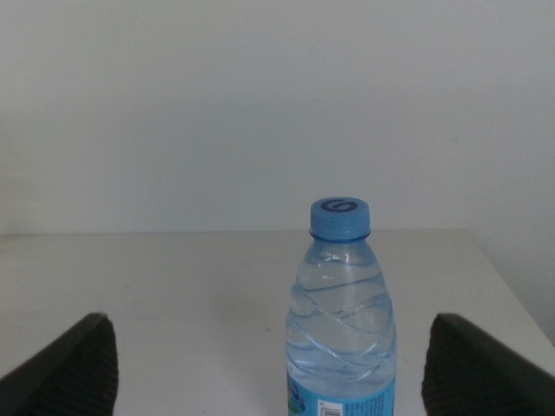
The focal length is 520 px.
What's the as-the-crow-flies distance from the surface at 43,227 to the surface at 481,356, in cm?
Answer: 67.3 centimetres.
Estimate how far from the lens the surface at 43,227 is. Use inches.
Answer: 26.6 inches.
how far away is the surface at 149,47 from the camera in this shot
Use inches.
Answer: 23.1 inches.
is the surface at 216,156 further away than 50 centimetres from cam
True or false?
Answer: True.
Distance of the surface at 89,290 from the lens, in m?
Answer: 0.538 metres.
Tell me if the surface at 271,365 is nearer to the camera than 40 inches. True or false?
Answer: True.
